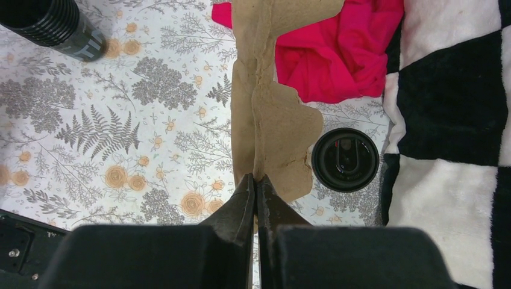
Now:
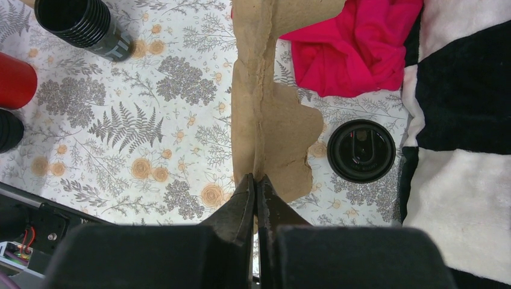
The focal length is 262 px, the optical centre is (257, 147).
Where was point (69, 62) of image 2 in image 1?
[33, 60]
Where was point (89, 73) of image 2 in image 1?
[56, 73]
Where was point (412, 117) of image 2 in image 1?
[393, 123]
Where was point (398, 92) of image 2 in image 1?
[379, 99]
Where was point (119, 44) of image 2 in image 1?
[90, 44]
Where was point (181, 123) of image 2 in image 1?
[159, 129]
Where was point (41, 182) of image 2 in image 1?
[0, 192]
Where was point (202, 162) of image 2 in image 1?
[181, 169]
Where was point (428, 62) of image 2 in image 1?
[409, 70]
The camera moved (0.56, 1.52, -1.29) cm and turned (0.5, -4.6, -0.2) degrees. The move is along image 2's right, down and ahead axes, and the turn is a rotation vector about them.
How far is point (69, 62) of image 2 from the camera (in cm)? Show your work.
Same point in image 1: (33, 60)
Lens distortion: small
With the camera's turn undone = (33, 60) rotated by (-0.5, 4.6, 0.2) degrees = (68, 67)
Parallax in y = 67 - 62 = 5 px, too small to triangulate
Estimated depth ~ 53.1 cm
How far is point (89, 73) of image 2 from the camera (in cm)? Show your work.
Same point in image 1: (56, 73)
Lens distortion: small
With the camera's turn undone = (56, 73) rotated by (-0.5, 4.6, 0.2) degrees = (88, 79)
Parallax in y = 79 - 73 = 6 px, too small to triangulate
Estimated depth ~ 52.3 cm
